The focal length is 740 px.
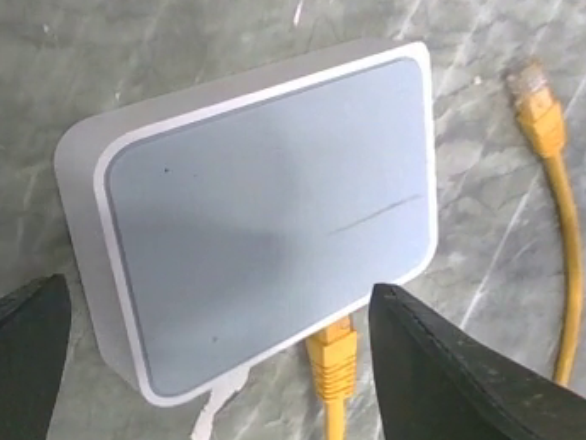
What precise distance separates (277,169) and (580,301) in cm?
21.4

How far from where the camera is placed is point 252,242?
179 millimetres

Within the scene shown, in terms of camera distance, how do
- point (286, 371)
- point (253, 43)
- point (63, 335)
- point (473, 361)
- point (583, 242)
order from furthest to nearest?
1. point (583, 242)
2. point (286, 371)
3. point (253, 43)
4. point (63, 335)
5. point (473, 361)

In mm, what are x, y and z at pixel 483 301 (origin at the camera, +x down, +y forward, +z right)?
(32, 299, 75)

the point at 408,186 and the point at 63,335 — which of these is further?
the point at 408,186

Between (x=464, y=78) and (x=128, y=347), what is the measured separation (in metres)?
0.150

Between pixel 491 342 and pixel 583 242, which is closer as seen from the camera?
pixel 491 342

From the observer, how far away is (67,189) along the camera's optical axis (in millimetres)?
163

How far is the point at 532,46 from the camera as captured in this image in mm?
273

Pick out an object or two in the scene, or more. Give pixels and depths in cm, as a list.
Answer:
- grey box (267, 223): 18.1 cm

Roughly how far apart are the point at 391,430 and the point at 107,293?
2.79 inches

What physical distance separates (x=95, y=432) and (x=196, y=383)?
0.120 feet

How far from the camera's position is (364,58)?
0.190 metres

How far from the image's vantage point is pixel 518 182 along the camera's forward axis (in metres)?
0.291

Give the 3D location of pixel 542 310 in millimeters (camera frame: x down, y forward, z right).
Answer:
(40, 332, 110)

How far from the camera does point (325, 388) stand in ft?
0.736

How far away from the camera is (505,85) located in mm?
268

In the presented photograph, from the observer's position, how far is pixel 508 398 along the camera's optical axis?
0.291ft
